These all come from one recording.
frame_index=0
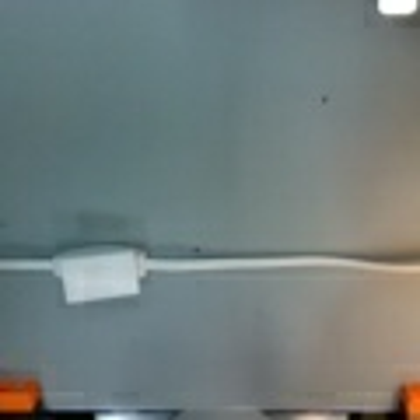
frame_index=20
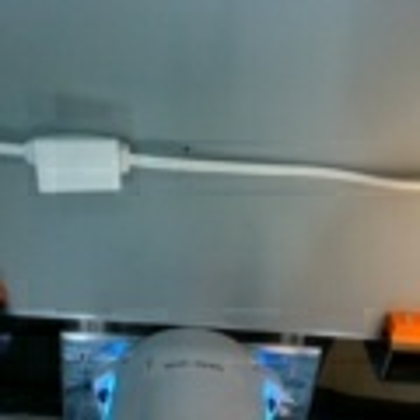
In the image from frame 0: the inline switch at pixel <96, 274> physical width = 0.033 metres.
